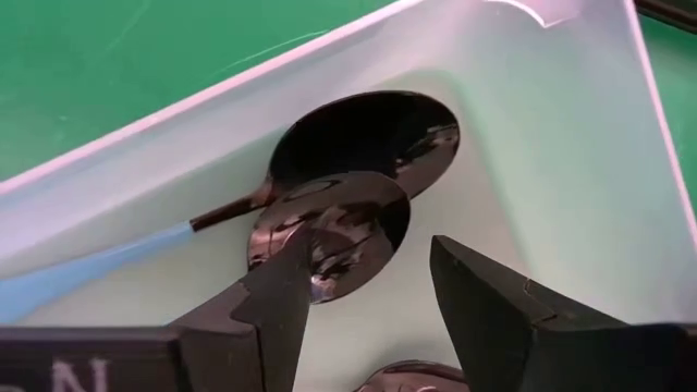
How far is the light blue handle seen at 65,277 from the end of the gripper fingers in centimeters? Roughly is fine. Leave out the unit. -> 11
